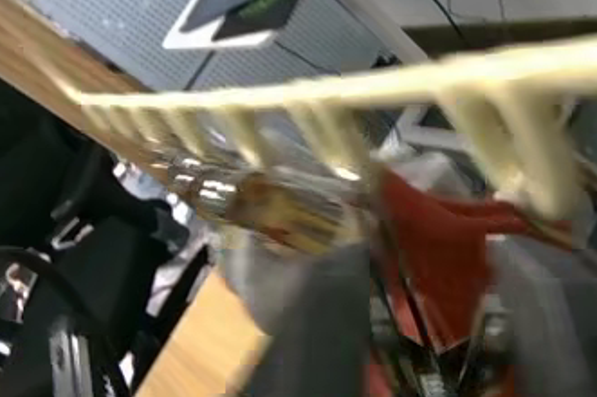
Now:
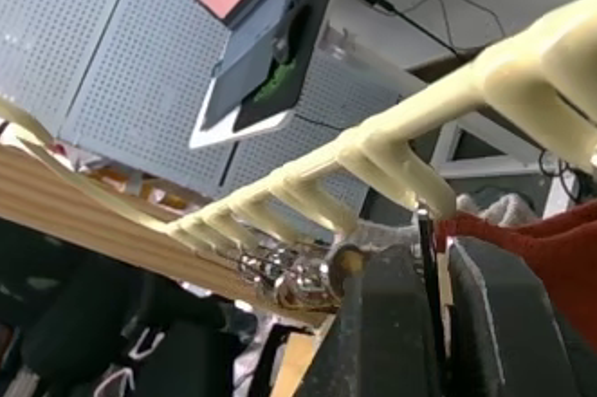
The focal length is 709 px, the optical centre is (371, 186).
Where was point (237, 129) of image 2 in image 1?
[215, 38]
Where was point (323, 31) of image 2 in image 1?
out of view
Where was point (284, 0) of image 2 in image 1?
out of view
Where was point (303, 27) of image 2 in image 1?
out of view
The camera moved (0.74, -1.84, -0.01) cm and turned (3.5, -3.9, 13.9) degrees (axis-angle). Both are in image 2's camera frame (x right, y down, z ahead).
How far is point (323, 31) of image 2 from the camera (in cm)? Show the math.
In image 1: out of view, so can't triangulate
Depth ~ 111.7 cm
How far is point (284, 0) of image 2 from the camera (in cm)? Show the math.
In image 1: out of view, so can't triangulate
Depth ~ 122.6 cm
